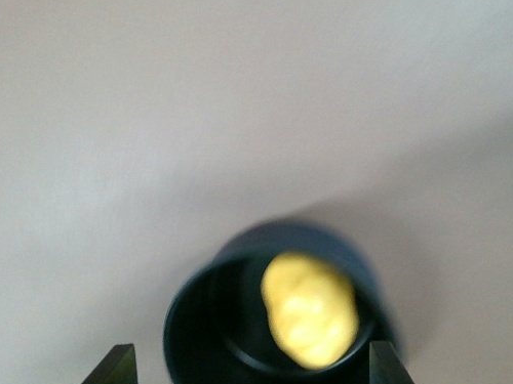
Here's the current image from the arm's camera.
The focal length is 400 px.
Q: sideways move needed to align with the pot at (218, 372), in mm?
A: 41 mm left.
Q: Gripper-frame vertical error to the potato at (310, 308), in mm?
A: It's 31 mm down in the gripper's frame.
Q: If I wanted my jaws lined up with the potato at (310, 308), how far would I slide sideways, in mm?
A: It's 35 mm right.
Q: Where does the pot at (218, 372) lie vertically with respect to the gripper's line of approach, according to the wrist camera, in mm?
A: Looks like 105 mm down.
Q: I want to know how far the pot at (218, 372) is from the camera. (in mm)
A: I'd estimate 340 mm.
